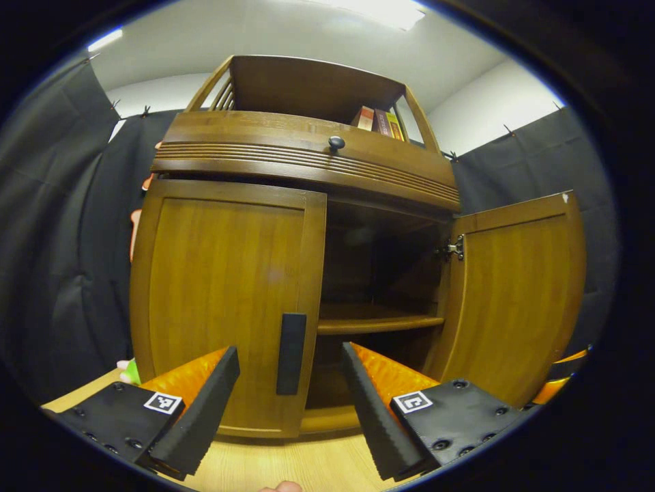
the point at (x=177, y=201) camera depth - 25.3 centimeters
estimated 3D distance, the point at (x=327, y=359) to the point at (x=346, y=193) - 61.6 centimeters
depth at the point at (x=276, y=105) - 67.5 centimeters
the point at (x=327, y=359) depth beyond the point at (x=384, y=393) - 57.1 centimeters
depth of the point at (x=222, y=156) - 27.1 centimeters
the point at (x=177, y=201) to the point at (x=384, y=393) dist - 33.5 centimeters
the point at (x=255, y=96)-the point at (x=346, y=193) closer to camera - the point at (x=346, y=193)
